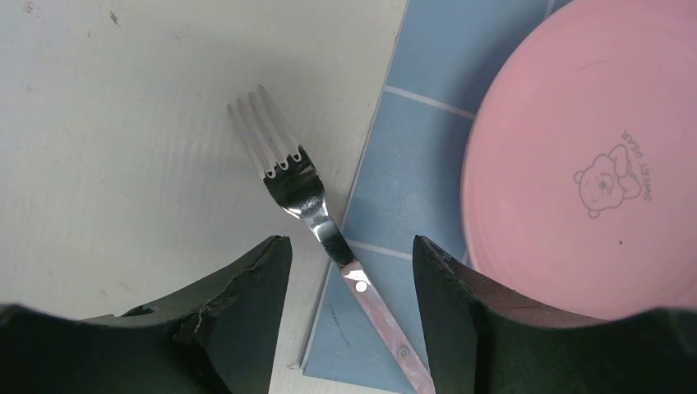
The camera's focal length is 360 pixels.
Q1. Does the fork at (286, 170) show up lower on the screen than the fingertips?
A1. No

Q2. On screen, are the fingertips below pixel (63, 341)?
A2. No

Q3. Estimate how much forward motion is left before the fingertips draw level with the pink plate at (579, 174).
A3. 2.3 inches

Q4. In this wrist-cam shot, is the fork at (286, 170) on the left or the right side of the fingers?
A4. Left

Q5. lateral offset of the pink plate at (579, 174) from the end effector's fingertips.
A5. 5.1 inches to the right

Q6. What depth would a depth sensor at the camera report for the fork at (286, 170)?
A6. 6.4 inches

